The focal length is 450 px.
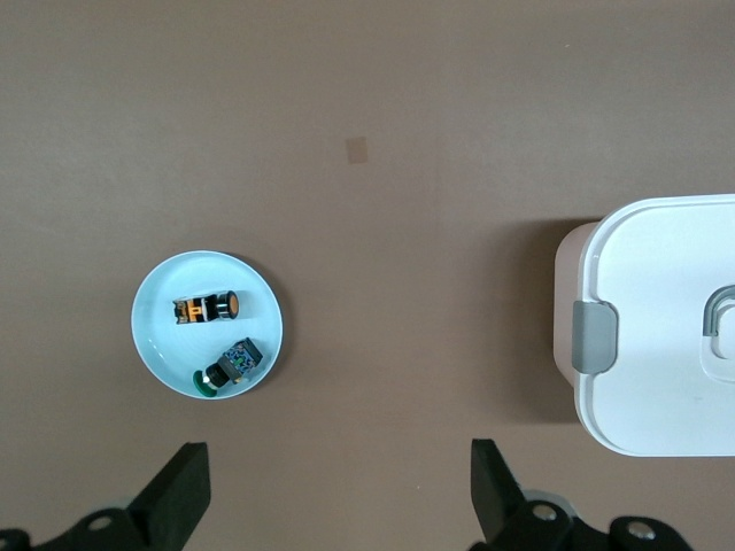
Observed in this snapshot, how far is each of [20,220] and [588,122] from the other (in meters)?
0.692

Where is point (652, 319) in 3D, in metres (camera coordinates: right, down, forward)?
(0.245, 0.034, 0.384)

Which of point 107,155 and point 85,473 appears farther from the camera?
point 85,473

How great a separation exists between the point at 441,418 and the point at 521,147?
345 mm

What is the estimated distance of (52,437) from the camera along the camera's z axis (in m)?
0.585

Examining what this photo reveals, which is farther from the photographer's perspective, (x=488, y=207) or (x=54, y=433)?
(x=54, y=433)

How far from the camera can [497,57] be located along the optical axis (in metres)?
0.501

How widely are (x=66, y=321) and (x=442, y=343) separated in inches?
18.78

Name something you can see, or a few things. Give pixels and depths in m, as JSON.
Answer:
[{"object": "plate", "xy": [172, 350], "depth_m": 0.558}]

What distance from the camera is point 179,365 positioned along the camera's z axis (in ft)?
1.837

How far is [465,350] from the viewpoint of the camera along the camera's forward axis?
55.2 centimetres

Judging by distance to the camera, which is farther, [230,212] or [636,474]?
[636,474]

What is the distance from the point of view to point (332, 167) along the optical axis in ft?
1.719

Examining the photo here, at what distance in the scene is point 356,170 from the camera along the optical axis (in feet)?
1.718

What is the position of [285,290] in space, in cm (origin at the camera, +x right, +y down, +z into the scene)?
(-10.5, 1.3, 54.8)

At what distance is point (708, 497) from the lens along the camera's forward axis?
574mm

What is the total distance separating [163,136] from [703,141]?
0.629m

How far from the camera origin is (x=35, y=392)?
575mm
